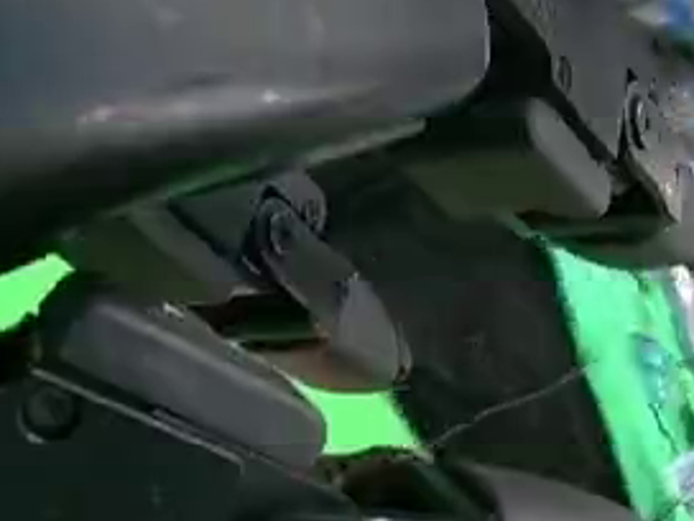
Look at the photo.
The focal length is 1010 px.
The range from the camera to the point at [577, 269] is 0.903 meters.
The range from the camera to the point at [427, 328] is 0.945 meters.
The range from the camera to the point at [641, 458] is 0.913 meters.
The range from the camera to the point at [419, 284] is 0.937 meters.
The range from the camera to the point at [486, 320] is 0.923 meters.
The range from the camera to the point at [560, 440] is 0.929 meters.
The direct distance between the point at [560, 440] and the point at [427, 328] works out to 0.165 meters.
